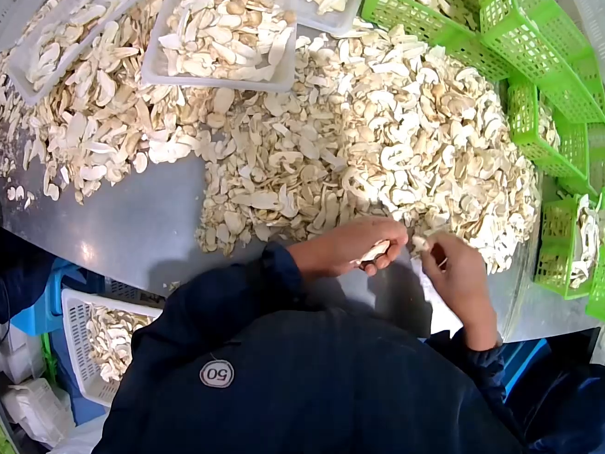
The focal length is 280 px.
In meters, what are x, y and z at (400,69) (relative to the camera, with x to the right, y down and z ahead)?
(0.158, -0.257, 0.389)

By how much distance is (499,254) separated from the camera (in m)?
0.445

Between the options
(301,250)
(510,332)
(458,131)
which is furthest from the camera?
(510,332)

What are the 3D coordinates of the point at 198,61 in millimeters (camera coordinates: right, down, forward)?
(-134, -205, 294)

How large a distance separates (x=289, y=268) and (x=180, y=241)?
0.555 ft

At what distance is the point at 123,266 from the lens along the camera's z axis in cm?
37.3

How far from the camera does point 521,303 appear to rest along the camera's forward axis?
46.4cm

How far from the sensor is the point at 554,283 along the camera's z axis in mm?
403

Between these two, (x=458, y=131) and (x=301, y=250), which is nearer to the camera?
(x=301, y=250)

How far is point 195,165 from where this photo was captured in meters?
0.372

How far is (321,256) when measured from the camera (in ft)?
1.078

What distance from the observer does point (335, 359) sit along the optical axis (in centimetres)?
22.3

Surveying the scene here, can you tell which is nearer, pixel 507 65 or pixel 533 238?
pixel 507 65

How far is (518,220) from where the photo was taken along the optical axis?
16.94 inches

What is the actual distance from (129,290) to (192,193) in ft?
2.740

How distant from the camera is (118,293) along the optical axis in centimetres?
88.2

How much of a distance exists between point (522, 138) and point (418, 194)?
25.8 cm

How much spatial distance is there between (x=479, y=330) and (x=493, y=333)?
27mm

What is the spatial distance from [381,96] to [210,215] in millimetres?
308

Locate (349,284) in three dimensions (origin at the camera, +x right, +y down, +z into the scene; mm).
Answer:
(69, 86, 409)

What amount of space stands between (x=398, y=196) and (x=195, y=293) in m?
0.312

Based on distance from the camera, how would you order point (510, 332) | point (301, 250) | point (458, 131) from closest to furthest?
point (301, 250) → point (458, 131) → point (510, 332)
